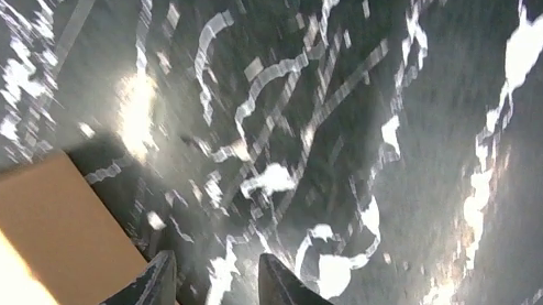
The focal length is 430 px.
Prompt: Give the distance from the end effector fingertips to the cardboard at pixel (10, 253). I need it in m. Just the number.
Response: 0.067

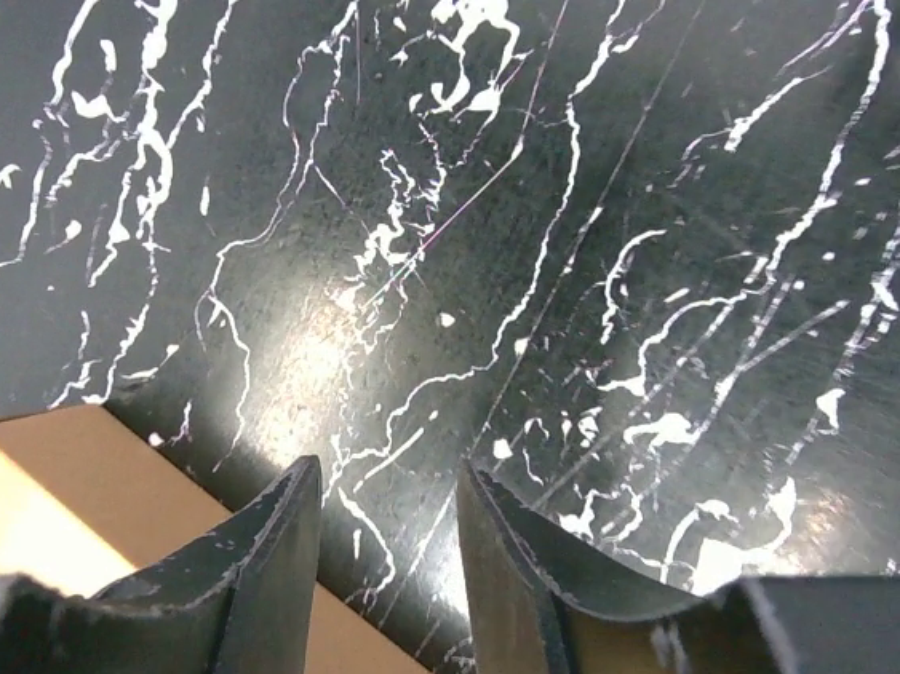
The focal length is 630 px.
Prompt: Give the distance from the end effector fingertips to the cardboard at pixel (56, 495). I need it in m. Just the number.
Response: 0.111

